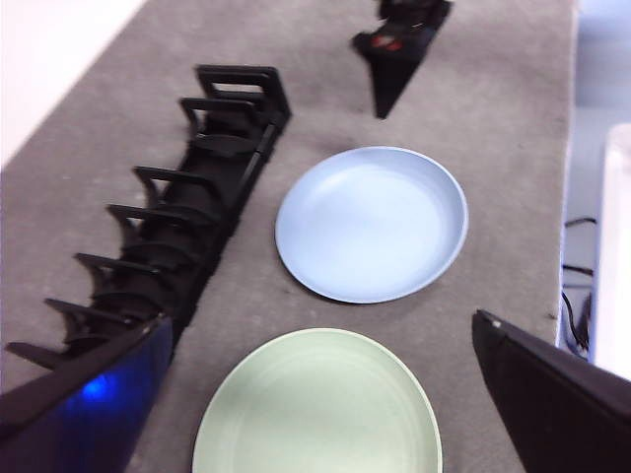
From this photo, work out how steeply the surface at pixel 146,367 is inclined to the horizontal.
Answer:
approx. 77°
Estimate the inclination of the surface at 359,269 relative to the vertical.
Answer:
approx. 89°
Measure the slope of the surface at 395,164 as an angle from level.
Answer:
approx. 38°
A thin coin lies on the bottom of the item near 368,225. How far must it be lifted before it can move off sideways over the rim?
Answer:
approx. 1.8cm
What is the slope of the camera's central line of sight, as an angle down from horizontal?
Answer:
approx. 55°
